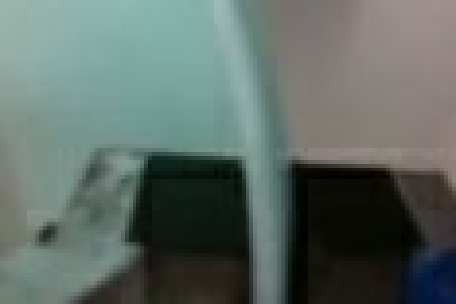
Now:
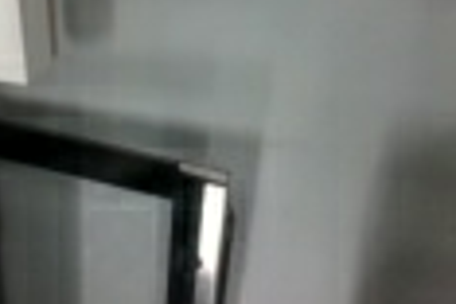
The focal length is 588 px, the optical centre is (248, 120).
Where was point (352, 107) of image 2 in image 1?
out of view
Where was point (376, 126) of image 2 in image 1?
out of view
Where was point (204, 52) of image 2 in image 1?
out of view
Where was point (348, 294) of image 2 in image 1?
out of view
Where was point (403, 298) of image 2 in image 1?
out of view
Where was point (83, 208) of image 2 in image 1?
out of view
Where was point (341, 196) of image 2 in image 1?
out of view
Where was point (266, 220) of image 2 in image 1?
out of view
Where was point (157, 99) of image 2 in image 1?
out of view
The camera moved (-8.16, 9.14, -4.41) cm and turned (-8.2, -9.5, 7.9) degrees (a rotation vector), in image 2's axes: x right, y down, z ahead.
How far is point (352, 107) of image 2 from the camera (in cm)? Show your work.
Same point in image 1: out of view, so can't triangulate
Depth by eye ~ 32.7 cm
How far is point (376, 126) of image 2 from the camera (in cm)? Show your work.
Same point in image 1: out of view, so can't triangulate
Depth by eye ~ 33.0 cm
